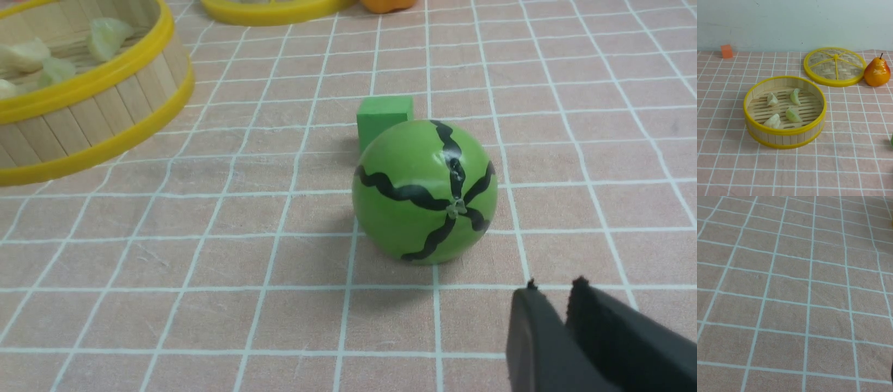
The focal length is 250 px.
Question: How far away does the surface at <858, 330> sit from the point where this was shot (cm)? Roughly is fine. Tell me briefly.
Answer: Approximately 26 cm.

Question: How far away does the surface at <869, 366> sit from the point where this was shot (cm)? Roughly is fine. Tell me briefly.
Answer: Approximately 23 cm.

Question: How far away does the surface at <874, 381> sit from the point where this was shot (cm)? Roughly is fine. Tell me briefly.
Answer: Approximately 22 cm.

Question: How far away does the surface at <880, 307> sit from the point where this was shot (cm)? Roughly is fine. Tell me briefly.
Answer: Approximately 29 cm.

